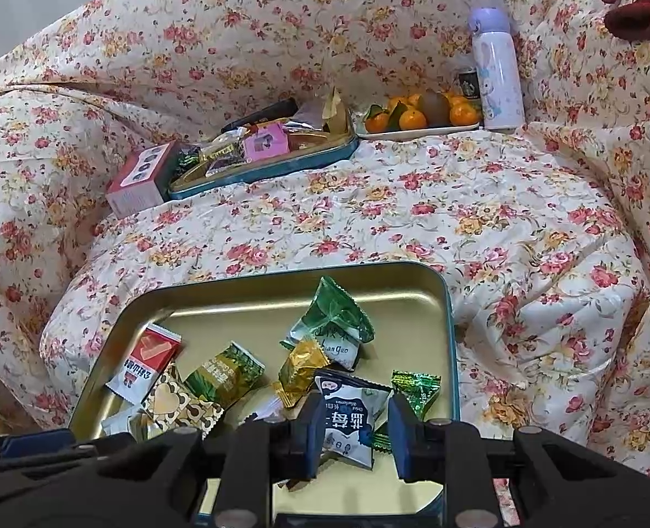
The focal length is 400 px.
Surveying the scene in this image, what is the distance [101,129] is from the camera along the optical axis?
0.630m

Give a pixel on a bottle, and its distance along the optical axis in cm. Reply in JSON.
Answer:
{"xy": [497, 73], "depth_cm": 50.7}

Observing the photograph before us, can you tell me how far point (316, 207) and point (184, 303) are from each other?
19.2 cm

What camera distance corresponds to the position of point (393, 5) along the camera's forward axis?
53.9cm

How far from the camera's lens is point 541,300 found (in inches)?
11.69

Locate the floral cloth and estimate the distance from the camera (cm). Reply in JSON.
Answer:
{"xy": [459, 216], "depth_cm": 40.3}

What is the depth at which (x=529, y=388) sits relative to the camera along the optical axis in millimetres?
301

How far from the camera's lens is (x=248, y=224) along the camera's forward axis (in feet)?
1.647

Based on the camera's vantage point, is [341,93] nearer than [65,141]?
No

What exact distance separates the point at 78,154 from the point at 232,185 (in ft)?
0.940

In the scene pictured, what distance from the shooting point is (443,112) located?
0.571 meters

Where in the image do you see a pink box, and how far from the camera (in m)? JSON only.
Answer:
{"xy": [137, 178], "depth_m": 0.598}

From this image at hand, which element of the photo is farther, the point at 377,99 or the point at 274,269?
the point at 377,99

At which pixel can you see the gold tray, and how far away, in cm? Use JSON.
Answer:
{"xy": [392, 283], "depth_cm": 33.3}

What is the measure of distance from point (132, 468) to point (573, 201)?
0.435 metres

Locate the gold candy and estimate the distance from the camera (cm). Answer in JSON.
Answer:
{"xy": [300, 370], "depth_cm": 27.5}

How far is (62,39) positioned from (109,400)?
2.200ft

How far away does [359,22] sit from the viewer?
1.869ft

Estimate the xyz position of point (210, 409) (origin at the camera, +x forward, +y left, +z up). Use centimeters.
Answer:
(26.2, 8.0, -9.8)

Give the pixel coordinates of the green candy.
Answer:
(416, 390)

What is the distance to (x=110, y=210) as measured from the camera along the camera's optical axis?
67.0cm

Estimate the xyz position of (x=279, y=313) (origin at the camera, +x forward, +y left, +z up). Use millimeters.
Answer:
(355, 40, -43)

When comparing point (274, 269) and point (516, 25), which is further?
point (516, 25)
